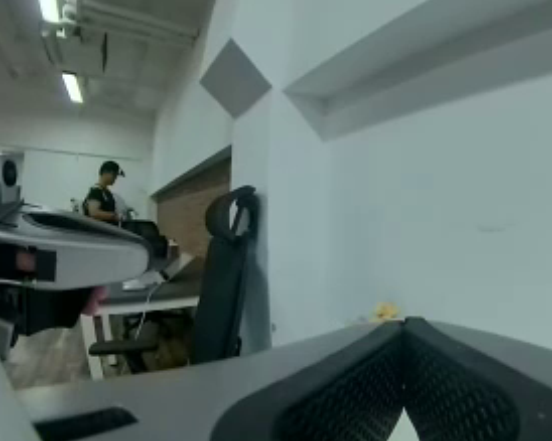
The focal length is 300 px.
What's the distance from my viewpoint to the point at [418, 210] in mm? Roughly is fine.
643 millimetres
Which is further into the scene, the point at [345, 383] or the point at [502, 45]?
the point at [502, 45]
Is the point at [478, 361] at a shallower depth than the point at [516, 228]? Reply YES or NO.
YES
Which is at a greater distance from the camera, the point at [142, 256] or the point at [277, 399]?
the point at [142, 256]
